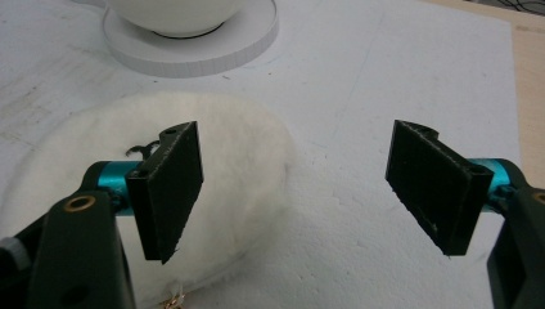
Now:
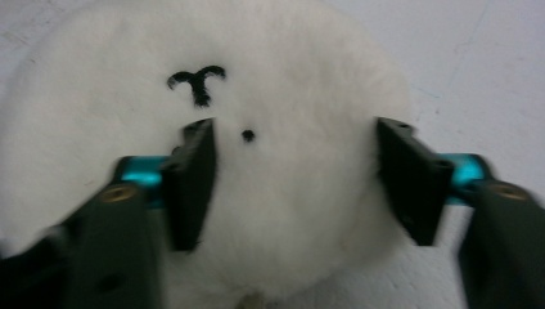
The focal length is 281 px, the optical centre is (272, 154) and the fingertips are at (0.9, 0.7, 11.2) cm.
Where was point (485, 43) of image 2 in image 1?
[355, 108]
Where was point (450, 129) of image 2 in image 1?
[335, 167]
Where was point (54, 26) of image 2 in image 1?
[51, 129]
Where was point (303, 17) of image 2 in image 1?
[217, 105]
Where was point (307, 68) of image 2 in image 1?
[221, 134]
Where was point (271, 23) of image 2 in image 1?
[196, 111]
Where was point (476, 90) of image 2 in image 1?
[350, 140]
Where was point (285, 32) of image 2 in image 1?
[205, 115]
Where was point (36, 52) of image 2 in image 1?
[36, 146]
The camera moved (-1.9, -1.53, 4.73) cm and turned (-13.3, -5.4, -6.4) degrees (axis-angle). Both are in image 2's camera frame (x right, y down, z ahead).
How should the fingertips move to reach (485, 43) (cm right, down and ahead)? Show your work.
Same point in image 1: (355, 108)
Lens distortion: small
Corrected for the turn = (355, 108) rotated by (13.3, 5.4, 6.4) degrees = (400, 47)
Disparity in x = 400 − 485 = -85 px
Pixels from centre = 400 − 272 = 128 px
Depth = (focal length × move right − pixels from centre × move ahead) / disparity = (281 × (-1.9) − 128 × 4.73) / (-85) = (-533.9 − 605.44) / (-85) = -1139.34 / (-85) = 13.4 cm
Right of the camera ≈ 10.3 cm
Down from the camera ≈ -5.4 cm
From the fingertips = (right, down, depth) − fingertips = (10.3, -5.4, 13.4) − (0.9, 0.7, 11.2) = (9.4, -6.1, 2.2) cm
Between the fingers? no
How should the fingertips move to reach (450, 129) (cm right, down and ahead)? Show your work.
Same point in image 1: (335, 167)
Lens distortion: small
Corrected for the turn = (335, 167) rotated by (13.3, 5.4, 6.4) degrees = (366, 110)
Disparity in x = 366 − 450 = -84 px
Pixels from centre = 366 − 272 = 94 px
Depth = (focal length × move right − pixels from centre × move ahead) / disparity = (281 × (-1.9) − 94 × 4.73) / (-84) = (-533.9 − 444.62) / (-84) = -978.52 / (-84) = 11.6 cm
Right of the camera = (x − centre x) × depth / focal length = (450 − 272) × 11.6 / 281 = 7.3 cm
Down from the camera = (y − centre y) × depth / focal length = (129 − 154) × 11.6 / 281 = -1.0 cm
From the fingertips = (right, down, depth) − fingertips = (7.3, -1.0, 11.6) − (0.9, 0.7, 11.2) = (6.4, -1.7, 0.4) cm
Between the fingers? no
